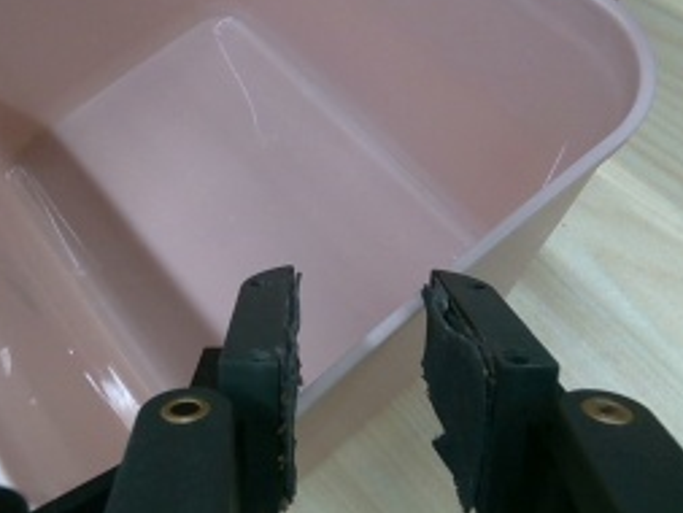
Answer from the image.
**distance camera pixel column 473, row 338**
8.1 cm

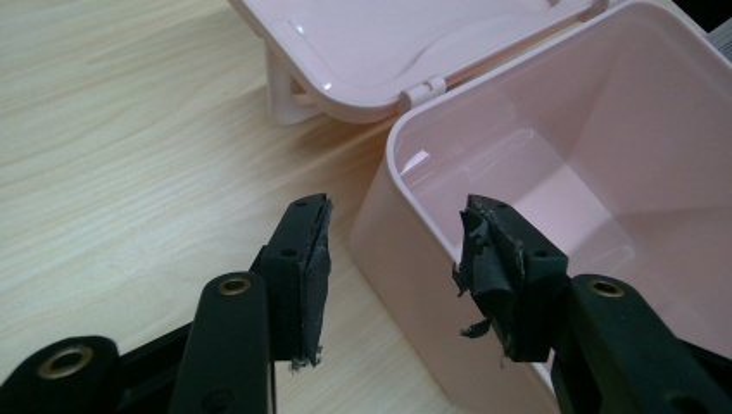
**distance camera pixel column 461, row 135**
24.4 cm

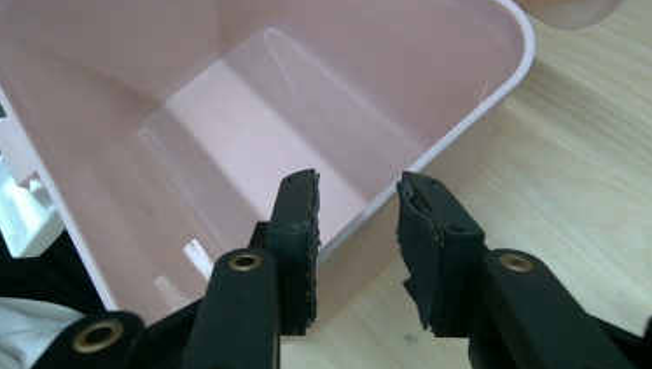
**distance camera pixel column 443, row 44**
16.0 cm

